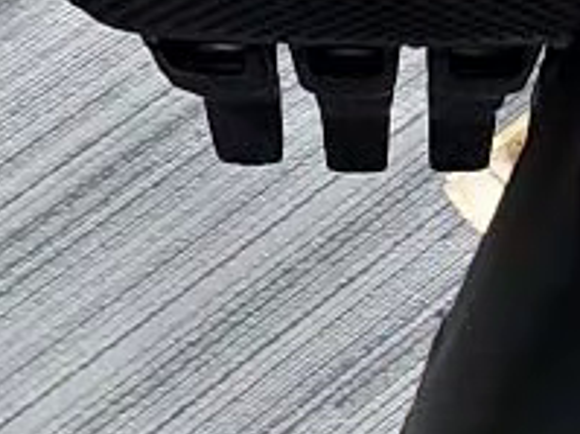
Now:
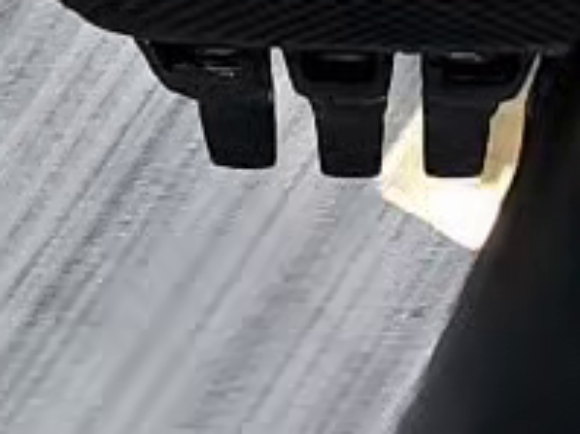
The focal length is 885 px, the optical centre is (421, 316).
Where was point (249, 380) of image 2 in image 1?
[265, 322]
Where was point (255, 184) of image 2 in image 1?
hidden
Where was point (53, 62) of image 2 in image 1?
out of view
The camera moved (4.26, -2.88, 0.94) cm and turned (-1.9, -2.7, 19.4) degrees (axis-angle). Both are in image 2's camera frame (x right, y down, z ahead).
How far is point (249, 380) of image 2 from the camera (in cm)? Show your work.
Match in image 1: (265, 322)
Lens distortion: small
With the camera's turn undone = (265, 322) rotated by (1.9, 2.7, -19.4) degrees = (313, 337)
Disparity in x = 313 − 249 = 64 px
Pixels from centre = 313 − 421 = -108 px
Depth = (focal length × move right − pixels from centre × move ahead) / disparity = (885 × 4.26 − (-108) × 0.94) / 64 = (3770.1 − (-101.52)) / 64 = 3871.62 / 64 = 60.5 cm
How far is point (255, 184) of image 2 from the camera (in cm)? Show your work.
Match in image 1: hidden, so can't triangulate
Depth by eye ≈ 60.5 cm
